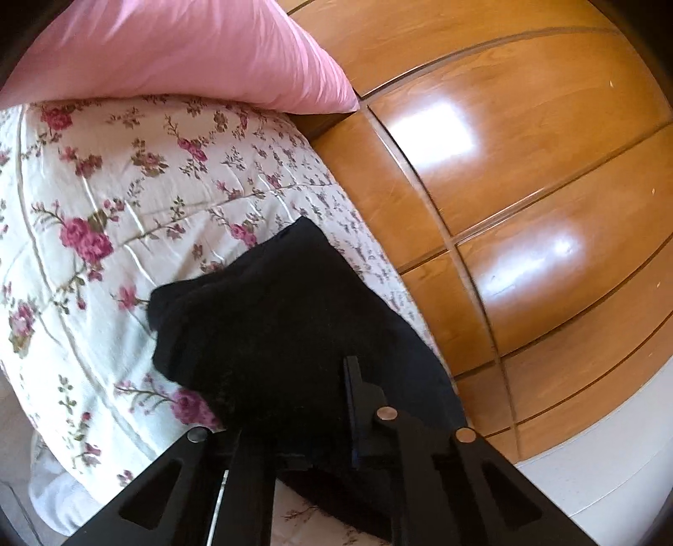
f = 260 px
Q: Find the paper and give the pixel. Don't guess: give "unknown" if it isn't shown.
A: unknown
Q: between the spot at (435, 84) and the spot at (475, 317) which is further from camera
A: The spot at (475, 317), I'd say.
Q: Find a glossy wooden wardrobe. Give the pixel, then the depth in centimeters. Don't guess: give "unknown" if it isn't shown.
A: (526, 202), 45.0 centimeters
